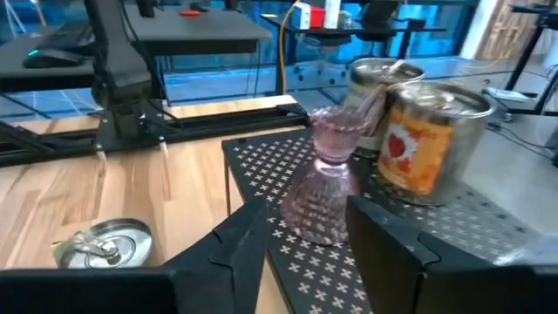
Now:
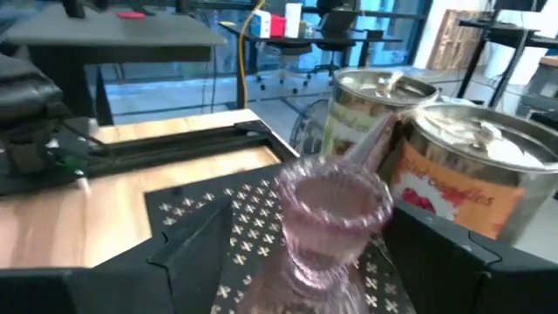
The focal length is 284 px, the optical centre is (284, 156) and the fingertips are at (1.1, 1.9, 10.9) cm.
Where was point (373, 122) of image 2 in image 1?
[371, 91]
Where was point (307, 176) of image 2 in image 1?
[327, 114]
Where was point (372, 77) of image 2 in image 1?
[381, 64]
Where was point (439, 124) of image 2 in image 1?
[415, 94]
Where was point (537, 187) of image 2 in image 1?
[464, 127]
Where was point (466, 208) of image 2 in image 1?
[422, 142]
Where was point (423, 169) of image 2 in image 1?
[399, 119]
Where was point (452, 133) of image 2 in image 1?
[421, 99]
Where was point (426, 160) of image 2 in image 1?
[402, 115]
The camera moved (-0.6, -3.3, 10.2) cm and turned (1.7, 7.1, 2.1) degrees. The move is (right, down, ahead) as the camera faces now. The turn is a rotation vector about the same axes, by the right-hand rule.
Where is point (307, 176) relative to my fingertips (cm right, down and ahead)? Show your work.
In image 1: (327, 114)
Lens distortion: small
Corrected for the turn = (327, 114) rotated by (-1.7, -7.1, -2.1) degrees = (290, 122)
Parallax in y = 122 - 176 = -54 px
Pixels from centre = 122 - 156 = -34 px
Depth = (focal length * move down - pixels from centre * move ahead) / parallax = (284 * (-3.3) - (-34) * 10.2) / (-54) = (-937.2 - (-346.8)) / (-54) = -590.4 / (-54) = 10.9 cm
Right of the camera = (x - centre x) * depth / focal length = (307 - 284) * 10.9 / 284 = 0.9 cm
Down from the camera = (y - centre y) * depth / focal length = (176 - 156) * 10.9 / 284 = 0.8 cm
Offset = (right, down, depth) - fingertips = (0.9, 0.8, 10.9) - (1.1, 1.9, 10.9) = (-0.2, -1.1, 0.0) cm
Would closing now pinch that exact spot? maybe
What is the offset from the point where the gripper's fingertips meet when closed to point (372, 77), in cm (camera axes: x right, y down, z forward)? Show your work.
In image 1: (381, 64)
Lens distortion: small
Corrected for the turn = (381, 64) rotated by (-1.7, -7.1, -2.1) degrees = (339, 73)
Parallax in x = 339 - 372 = -33 px
Pixels from centre = 339 - 284 = 55 px
Depth = (focal length * move right - pixels from centre * move ahead) / parallax = (284 * (-0.6) - 55 * 10.2) / (-33) = (-170.4 - 561) / (-33) = -731.4 / (-33) = 22.2 cm
Right of the camera ~ 7.0 cm
Down from the camera ~ -6.3 cm
Offset = (right, down, depth) - fingertips = (7.0, -6.3, 22.2) - (1.1, 1.9, 10.9) = (5.9, -8.2, 11.3) cm
Would closing now pinch that exact spot? no
